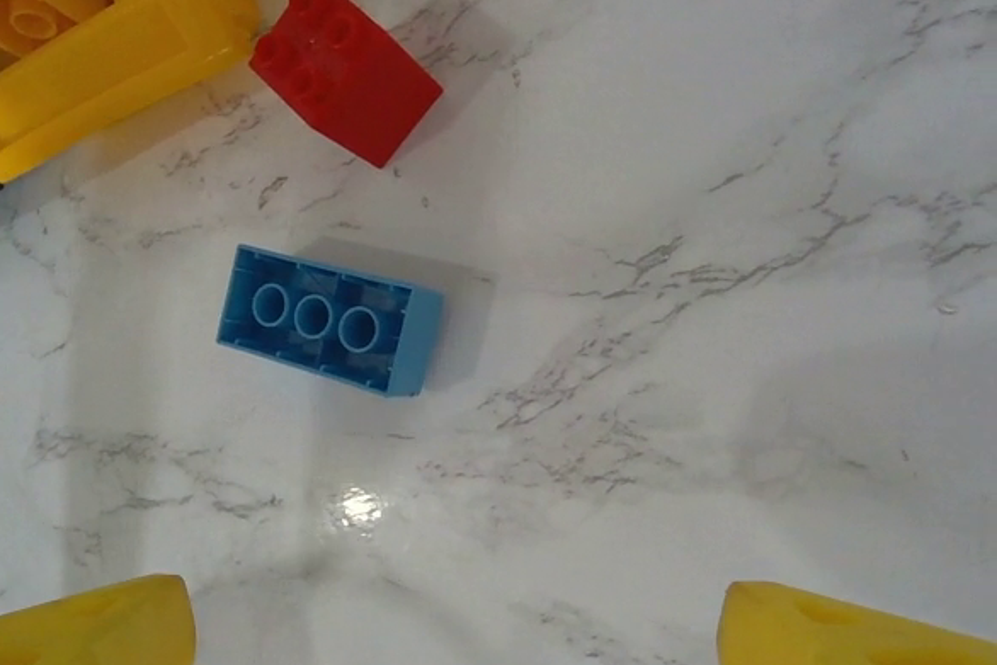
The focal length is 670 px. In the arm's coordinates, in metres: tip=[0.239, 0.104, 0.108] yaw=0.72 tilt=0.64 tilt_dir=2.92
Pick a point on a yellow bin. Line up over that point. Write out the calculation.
Yellow bin: at (41, 43)
Going straight down, the gripper lands at: (603, 514)
Gap right in the picture: about -0.179 m
Gap up in the picture: about 0.152 m
Picture right, in the arm's axes = (cos(yaw), sin(yaw)) = (cos(0.72), sin(0.72)) = (0.752, 0.659)
Picture up, in the arm's axes = (-sin(yaw), cos(yaw)) = (-0.659, 0.752)
Move = gap right * picture right + gap up * picture up = -0.179 * (0.752, 0.659) + 0.152 * (-0.659, 0.752) = (-0.235, -0.004) m
New position = tip + move = (0.239, 0.104) + (-0.235, -0.004) = (0.004, 0.100) m
Distance to move = sqrt((-0.235)^2 + (-0.004)^2) = 0.235 m
Lined up before the move (within 0.02 m)? 0.235 >= 0.02, so no
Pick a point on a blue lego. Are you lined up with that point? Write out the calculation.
Blue lego: at (337, 323)
Going straight down, the gripper lands at: (603, 514)
Gap right in the picture: about -0.071 m
Gap up in the picture: about 0.053 m
Picture right, in the arm's axes = (cos(yaw), sin(yaw)) = (cos(0.72), sin(0.72)) = (0.752, 0.659)
Picture up, in the arm's axes = (-sin(yaw), cos(yaw)) = (-0.659, 0.752)
Move = gap right * picture right + gap up * picture up = -0.071 * (0.752, 0.659) + 0.053 * (-0.659, 0.752) = (-0.088, -0.007) m
New position = tip + move = (0.239, 0.104) + (-0.088, -0.007) = (0.151, 0.097) m
Distance to move = sqrt((-0.088)^2 + (-0.007)^2) = 0.088 m
Lined up (within 0.02 m)? 0.088 >= 0.02, so no
